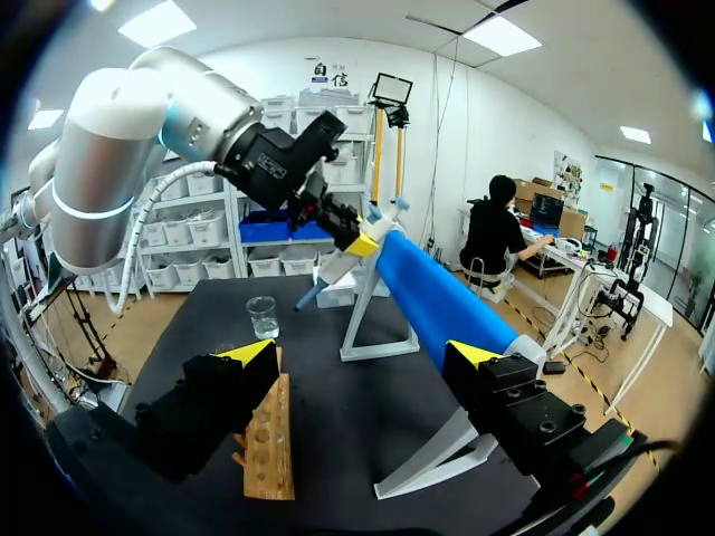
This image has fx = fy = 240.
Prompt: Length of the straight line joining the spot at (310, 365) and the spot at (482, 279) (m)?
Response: That's roughly 1.56 m.

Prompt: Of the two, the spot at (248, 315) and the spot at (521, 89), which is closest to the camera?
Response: The spot at (248, 315) sits closer.

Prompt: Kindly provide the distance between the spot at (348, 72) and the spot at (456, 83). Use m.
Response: approx 1.29 m

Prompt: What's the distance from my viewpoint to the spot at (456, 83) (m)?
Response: Depth: 2.04 m.

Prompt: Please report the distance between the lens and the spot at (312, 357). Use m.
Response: Somewhere near 0.44 m.

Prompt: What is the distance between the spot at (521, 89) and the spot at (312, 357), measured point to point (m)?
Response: That's roughly 3.91 m.

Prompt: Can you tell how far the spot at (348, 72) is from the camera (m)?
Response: I'd estimate 1.83 m.

